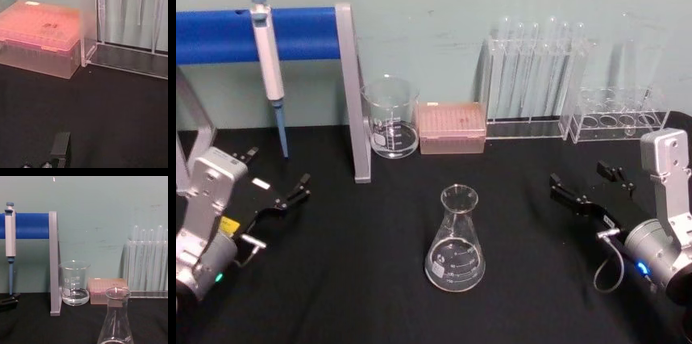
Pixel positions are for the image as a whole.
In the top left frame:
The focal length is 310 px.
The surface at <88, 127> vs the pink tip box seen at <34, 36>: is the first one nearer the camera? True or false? true
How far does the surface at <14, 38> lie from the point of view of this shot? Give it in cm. about 36.6 cm
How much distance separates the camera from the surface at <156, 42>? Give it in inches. about 15.9 in
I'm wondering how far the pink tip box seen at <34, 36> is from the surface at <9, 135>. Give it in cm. about 11.6 cm
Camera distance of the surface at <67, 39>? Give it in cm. about 35.1 cm
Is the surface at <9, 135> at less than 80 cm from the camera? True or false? true
